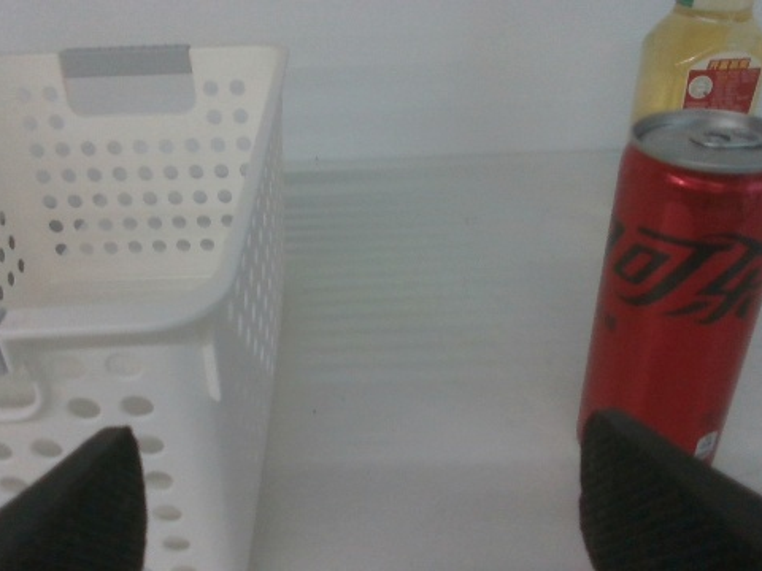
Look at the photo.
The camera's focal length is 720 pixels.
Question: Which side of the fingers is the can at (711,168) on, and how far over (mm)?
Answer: right 109 millimeters

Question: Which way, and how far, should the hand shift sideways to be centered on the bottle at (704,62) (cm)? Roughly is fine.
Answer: right 20 centimeters

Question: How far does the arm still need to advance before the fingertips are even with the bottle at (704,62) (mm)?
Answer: 331 millimeters

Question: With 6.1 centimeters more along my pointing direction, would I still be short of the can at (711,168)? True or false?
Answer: true

